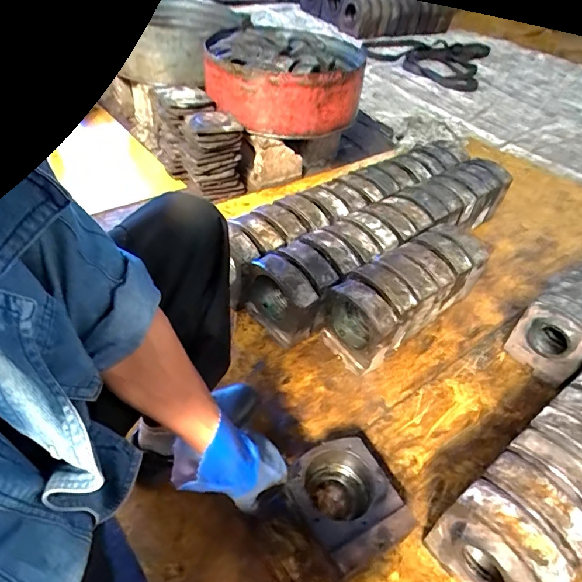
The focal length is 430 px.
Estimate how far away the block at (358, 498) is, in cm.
74.9
